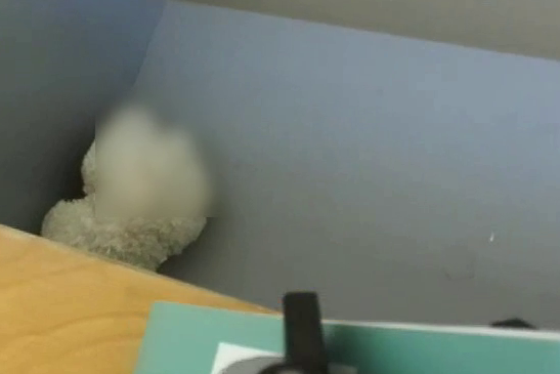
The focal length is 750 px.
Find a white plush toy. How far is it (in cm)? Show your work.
Location: (135, 219)
Edges: (82, 164), (198, 234)
Size in pixels = √((198 - 82)² + (234 - 164)²) = 135 px
Actual size ≈ 8.7 cm
Depth = focal length × actual size / size in pixels = 750 × 8.7 / 135 = 48.3 cm
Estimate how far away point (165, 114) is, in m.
0.554
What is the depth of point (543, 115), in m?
0.465
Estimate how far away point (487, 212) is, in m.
0.464
